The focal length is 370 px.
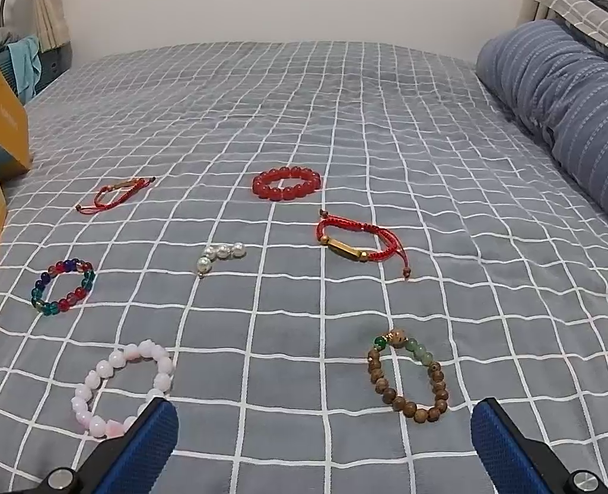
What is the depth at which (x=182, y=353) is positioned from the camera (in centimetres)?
22.1

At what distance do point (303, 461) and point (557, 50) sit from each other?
833mm

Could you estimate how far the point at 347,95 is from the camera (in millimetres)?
751

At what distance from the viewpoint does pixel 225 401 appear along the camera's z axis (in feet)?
0.64

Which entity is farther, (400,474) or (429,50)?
(429,50)

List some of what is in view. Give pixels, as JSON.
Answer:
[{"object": "brown wooden bracelet", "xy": [408, 376]}, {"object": "pink bracelet", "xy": [123, 391]}]

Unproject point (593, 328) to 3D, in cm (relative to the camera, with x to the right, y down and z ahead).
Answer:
(24.8, 6.0, 23.5)

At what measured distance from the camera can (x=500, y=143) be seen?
0.59m

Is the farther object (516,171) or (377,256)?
(516,171)

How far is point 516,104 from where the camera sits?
70.2 centimetres

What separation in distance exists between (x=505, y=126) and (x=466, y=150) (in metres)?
0.27

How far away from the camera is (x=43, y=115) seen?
2.609 ft

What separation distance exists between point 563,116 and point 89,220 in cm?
72.7

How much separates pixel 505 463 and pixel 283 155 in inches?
17.61

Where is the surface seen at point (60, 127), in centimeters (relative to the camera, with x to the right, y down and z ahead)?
(-56.2, -29.9, 68.1)

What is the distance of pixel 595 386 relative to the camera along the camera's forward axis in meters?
0.19

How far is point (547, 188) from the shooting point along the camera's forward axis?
44.8 cm

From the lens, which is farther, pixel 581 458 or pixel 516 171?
pixel 516 171
